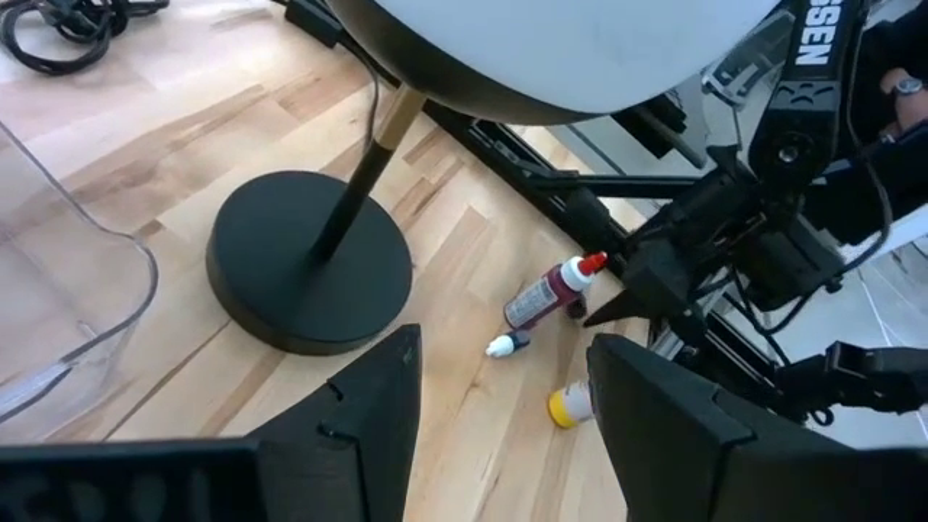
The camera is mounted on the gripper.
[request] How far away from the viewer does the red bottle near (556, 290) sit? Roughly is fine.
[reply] 41cm.
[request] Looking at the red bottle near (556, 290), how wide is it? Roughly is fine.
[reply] 3cm.
